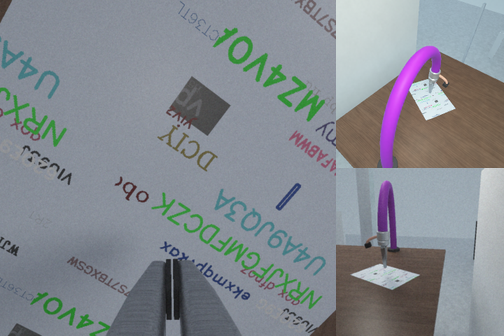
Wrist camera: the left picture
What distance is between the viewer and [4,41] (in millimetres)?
136

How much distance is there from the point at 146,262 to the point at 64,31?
11.2 centimetres

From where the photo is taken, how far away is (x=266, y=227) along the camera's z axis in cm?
16.3

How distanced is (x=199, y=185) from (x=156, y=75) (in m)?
0.05

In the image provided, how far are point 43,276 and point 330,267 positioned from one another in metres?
0.15

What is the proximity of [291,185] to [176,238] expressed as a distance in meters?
0.06

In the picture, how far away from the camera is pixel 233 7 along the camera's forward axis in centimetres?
13.3

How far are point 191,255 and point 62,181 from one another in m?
0.07

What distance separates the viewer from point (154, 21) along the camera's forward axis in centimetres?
13.4

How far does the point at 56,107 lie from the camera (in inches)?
5.68

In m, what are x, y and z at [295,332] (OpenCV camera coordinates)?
(0.070, 0.090, 0.183)

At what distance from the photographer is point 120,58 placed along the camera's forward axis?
0.14m

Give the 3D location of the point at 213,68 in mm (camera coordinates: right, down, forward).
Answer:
(19, -42, 140)

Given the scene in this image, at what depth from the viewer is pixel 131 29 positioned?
0.443ft

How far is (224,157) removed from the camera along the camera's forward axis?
152 mm

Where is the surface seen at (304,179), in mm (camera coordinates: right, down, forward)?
(64, 5, 156)

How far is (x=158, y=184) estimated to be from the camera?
0.15 metres
